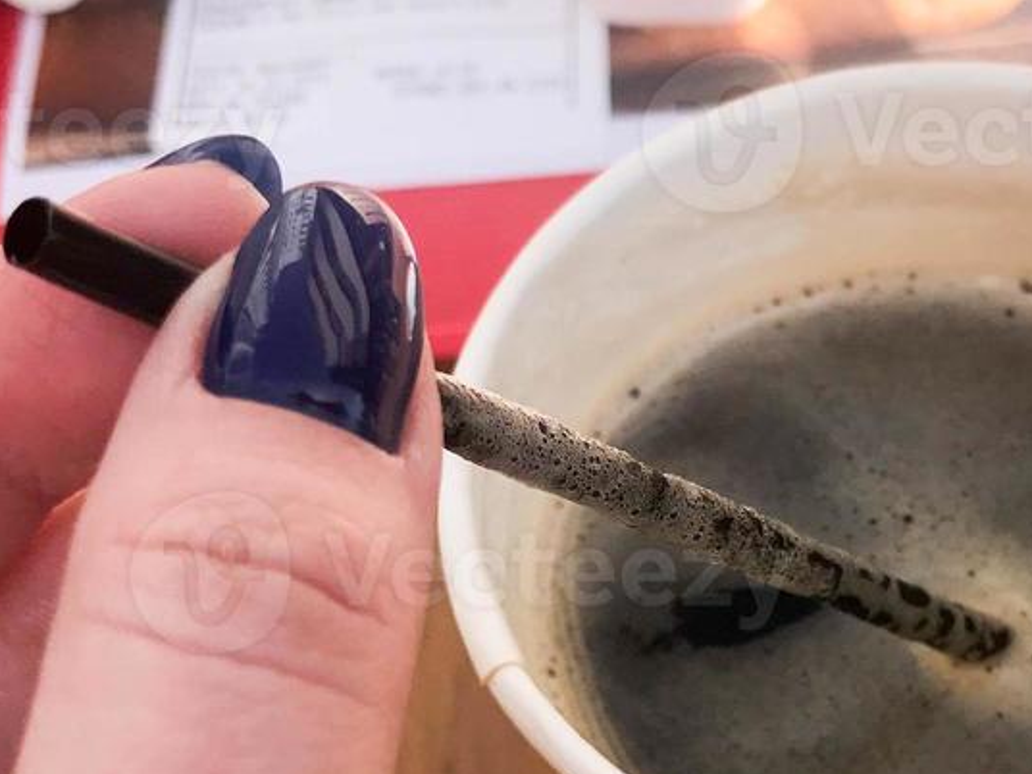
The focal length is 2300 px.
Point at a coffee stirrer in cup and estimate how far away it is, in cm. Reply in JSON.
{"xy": [545, 455], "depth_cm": 17.0}
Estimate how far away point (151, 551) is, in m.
0.146
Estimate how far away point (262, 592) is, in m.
0.146
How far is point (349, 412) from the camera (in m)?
0.154
